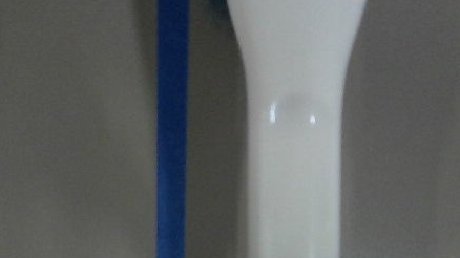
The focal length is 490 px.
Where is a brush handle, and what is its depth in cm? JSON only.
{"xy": [294, 181], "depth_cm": 10.4}
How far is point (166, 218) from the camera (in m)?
0.171
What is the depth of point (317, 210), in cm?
10.5
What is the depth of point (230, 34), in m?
0.161
